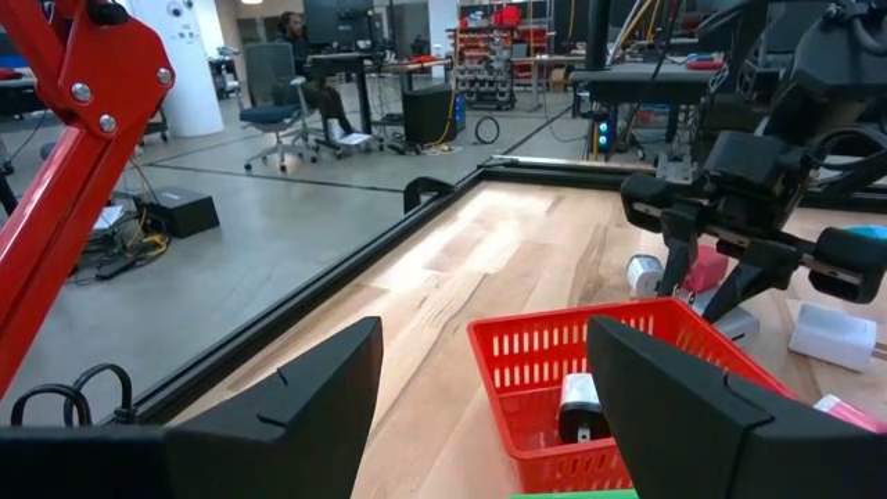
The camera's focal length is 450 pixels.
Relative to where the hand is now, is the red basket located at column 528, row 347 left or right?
right
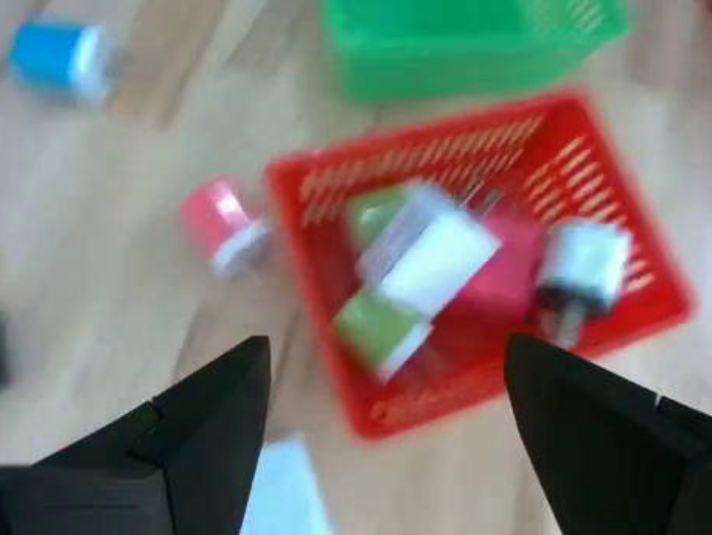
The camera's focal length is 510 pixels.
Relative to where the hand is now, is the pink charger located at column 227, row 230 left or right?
left
